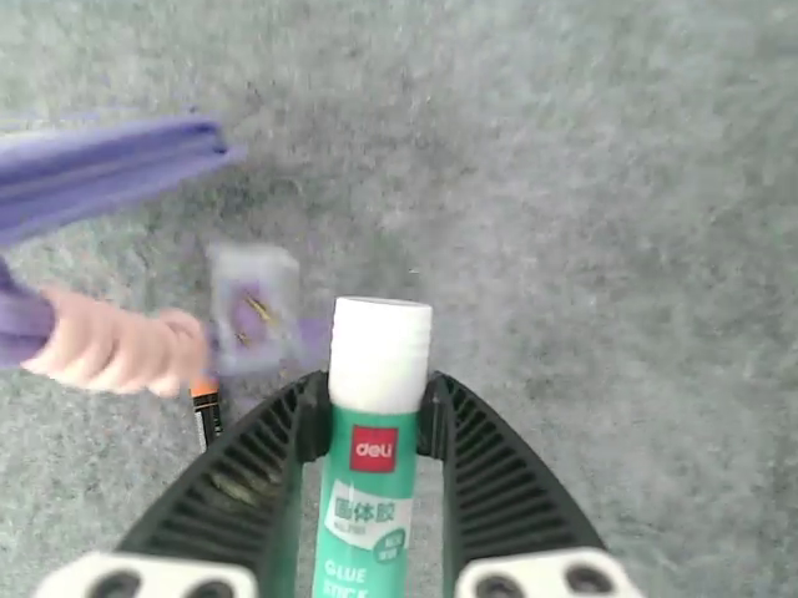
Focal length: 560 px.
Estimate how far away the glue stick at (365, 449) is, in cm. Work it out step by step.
True size ≈ 1.8 cm
Edge pixels: (330, 446), (414, 454)
Size in the image = sqrt((414 - 330)^2 + (454 - 446)^2) = 84 px
Distance = focal length * true size / size in the image = 560 * 1.8 / 84 = 12.0 cm
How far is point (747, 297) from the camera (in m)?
0.22
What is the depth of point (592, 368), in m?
0.23
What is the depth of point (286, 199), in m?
0.26
